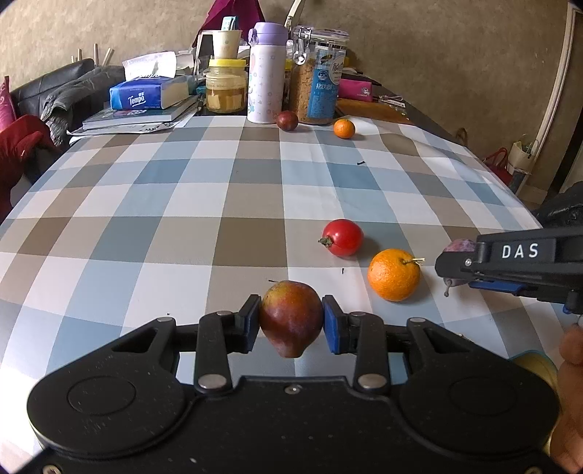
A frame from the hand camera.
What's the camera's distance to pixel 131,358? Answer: 61 millimeters from the camera.
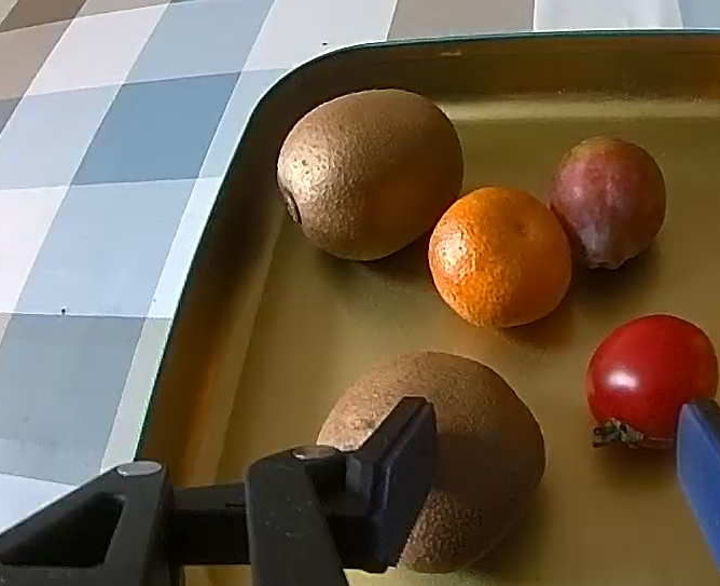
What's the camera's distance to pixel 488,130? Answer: 281 millimeters from the camera.
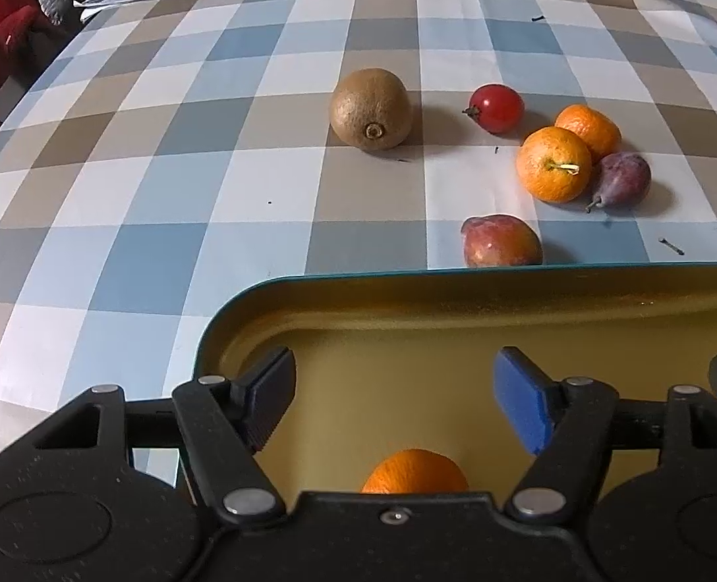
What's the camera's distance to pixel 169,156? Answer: 317 millimeters from the camera.
